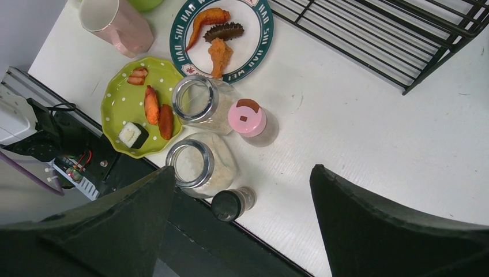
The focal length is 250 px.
If air were blown at the pink cup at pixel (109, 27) from the photo's middle outward, which way would the pink cup be pushed, left or right?
[A] left
[B] right
Answer: [A] left
If the pink cup were slid left in the camera's view with the gripper held still, would the two get closer?
[A] no
[B] yes
Answer: [A] no
To separate the jar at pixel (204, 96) from the gripper, is it good advice to move the jar toward the camera image's left?
[A] no
[B] yes
Answer: [B] yes
For someone standing behind the camera and looking the same way, is the rack at pixel (399, 36) to their right or left?
[A] right
[B] left
Answer: [A] right
